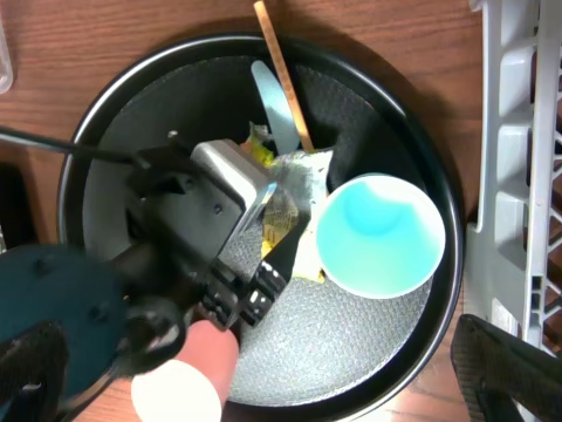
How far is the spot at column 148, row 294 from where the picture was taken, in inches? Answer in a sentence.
The distance from the camera to the spot at column 148, row 294 is 8.0 in.
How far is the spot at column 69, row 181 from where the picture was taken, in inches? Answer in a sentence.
The distance between the lens and the spot at column 69, row 181 is 13.6 in.
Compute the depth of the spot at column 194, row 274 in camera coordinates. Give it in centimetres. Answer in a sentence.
The camera is separated from the spot at column 194, row 274 by 22.1 cm.
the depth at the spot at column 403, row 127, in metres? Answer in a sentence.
The depth of the spot at column 403, row 127 is 0.283 m.
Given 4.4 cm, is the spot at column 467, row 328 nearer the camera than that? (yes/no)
No
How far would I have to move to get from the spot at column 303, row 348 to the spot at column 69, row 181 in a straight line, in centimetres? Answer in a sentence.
distance from the spot at column 303, row 348 to the spot at column 69, row 181 is roughly 26.9 cm
